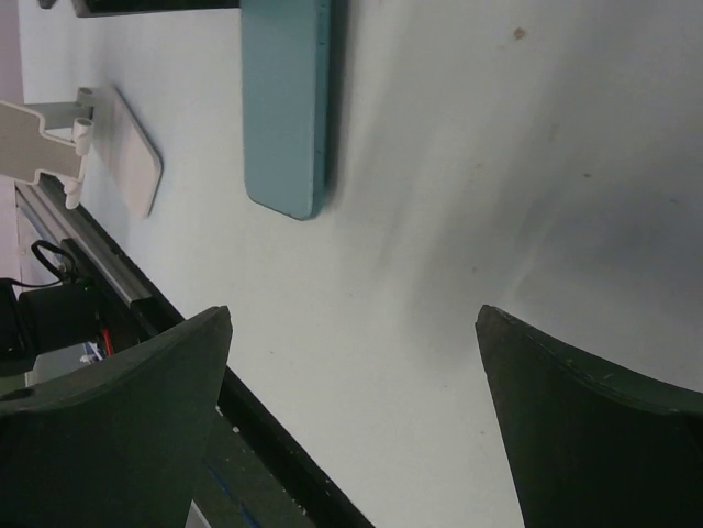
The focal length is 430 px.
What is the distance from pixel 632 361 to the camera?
14.2 centimetres

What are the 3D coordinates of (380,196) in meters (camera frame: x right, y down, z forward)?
(0.011, -0.033, 0.199)

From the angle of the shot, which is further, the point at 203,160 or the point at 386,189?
the point at 203,160

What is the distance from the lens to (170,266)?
1.134 ft

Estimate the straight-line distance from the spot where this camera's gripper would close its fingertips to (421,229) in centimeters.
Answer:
5.8

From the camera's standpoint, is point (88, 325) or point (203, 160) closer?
point (203, 160)

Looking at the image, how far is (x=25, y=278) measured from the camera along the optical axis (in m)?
0.688

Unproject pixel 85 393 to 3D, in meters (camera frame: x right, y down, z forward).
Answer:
(-0.049, 0.023, 0.076)

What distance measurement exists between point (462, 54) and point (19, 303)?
434mm

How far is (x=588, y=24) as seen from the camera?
13.4 centimetres

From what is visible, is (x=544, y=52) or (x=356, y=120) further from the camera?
(x=356, y=120)

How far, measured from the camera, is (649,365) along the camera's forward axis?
0.455 ft

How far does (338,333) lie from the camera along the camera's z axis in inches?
9.11

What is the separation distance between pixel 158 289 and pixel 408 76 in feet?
0.983

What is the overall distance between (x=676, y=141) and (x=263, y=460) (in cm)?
29.1

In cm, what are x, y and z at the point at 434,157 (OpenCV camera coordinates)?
(3.2, -4.5, 17.7)

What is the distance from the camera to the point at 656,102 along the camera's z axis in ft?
0.415

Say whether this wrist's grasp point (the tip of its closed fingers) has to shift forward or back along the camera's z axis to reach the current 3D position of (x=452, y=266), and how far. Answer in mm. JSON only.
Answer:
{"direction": "forward", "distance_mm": 31}

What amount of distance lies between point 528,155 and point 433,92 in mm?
48

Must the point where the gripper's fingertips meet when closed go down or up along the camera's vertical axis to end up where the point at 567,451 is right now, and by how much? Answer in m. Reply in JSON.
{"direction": "down", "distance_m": 0.021}

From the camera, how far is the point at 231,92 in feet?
0.847

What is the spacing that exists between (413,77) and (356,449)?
19.1 centimetres

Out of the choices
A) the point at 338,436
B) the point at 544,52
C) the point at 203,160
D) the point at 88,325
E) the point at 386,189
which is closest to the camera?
the point at 544,52

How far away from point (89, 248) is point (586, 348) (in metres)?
0.474

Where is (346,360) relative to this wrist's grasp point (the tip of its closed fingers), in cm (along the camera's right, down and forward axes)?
(-0.4, 3.3, 8.1)

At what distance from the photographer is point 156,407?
0.096 meters

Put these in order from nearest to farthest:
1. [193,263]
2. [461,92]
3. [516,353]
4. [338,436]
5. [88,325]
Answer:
1. [516,353]
2. [461,92]
3. [338,436]
4. [193,263]
5. [88,325]
